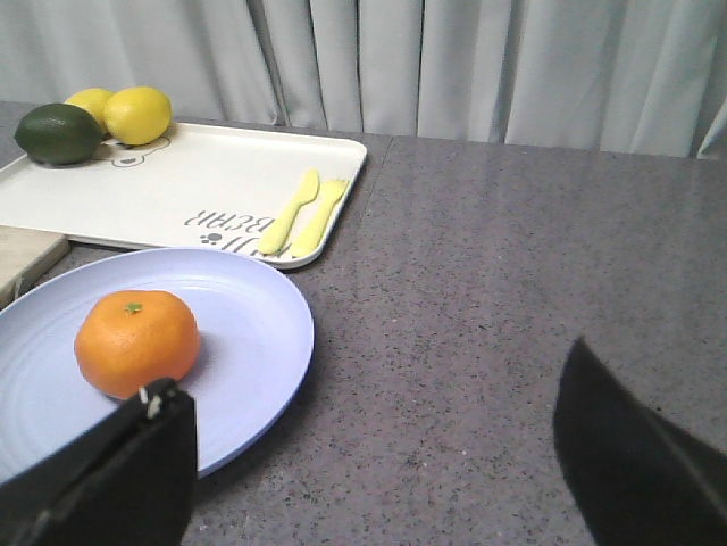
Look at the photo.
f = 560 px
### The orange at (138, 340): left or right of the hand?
left

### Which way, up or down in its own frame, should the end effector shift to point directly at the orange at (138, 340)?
down

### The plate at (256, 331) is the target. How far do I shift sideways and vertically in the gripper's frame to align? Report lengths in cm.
8cm left, then 12cm down

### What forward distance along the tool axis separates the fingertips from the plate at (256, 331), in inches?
~11in

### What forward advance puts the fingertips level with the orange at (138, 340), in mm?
~200mm

